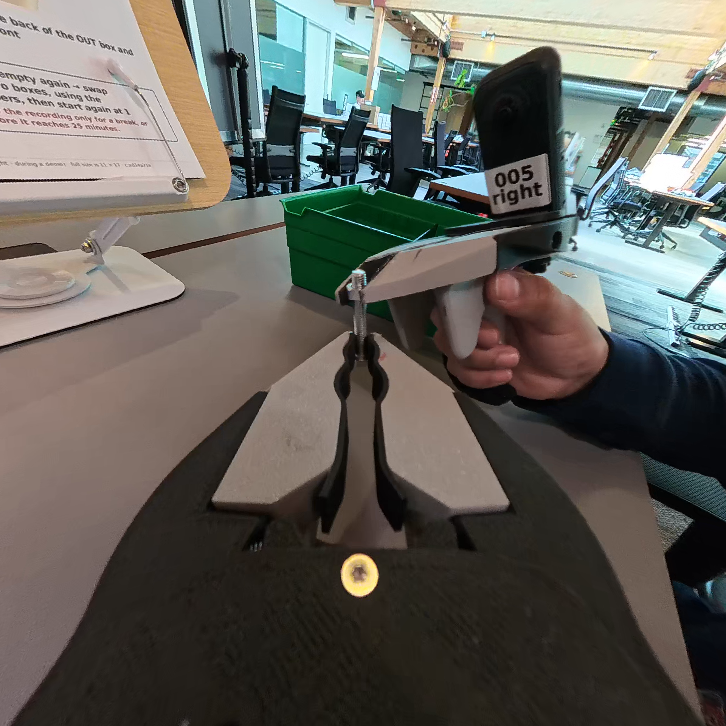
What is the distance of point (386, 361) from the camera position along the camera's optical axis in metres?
0.110

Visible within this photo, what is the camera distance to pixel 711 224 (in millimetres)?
2549

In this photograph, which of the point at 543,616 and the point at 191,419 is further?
the point at 191,419

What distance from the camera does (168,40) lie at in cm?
27.0

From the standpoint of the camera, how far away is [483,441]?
79mm

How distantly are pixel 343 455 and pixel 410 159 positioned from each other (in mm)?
2582

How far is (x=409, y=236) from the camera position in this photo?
1.626ft

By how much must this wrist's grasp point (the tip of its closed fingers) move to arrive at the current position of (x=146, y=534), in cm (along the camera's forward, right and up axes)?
(-9.4, -4.1, -4.8)

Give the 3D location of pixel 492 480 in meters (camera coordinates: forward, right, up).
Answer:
(0.069, 0.029, -0.027)

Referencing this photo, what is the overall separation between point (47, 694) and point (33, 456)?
211 millimetres

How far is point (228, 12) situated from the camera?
657mm

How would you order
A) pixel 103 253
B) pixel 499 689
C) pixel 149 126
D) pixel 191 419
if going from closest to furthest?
pixel 499 689
pixel 191 419
pixel 149 126
pixel 103 253

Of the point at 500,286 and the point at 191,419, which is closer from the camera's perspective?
the point at 500,286

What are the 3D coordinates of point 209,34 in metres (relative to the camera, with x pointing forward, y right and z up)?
(0.631, -0.318, 0.681)

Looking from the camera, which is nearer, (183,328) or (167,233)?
(183,328)

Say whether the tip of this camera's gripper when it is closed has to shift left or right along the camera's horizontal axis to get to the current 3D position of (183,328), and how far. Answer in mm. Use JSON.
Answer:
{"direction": "left", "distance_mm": 177}

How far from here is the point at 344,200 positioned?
468 millimetres

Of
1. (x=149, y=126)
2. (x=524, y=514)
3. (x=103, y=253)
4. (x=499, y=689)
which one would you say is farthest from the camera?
(x=103, y=253)

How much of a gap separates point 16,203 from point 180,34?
0.227 m

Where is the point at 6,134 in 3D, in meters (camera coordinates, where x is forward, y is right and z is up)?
(0.193, -0.226, 0.145)

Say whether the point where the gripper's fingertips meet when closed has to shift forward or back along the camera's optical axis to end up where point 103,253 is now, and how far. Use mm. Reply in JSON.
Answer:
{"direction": "forward", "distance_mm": 200}

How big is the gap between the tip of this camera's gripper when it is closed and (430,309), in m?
0.059

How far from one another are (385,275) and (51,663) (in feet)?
0.678

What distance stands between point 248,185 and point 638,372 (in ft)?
3.088

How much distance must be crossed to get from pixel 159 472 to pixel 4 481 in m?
0.077

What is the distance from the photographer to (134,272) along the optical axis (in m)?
0.359

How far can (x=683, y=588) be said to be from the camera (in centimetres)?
34.0
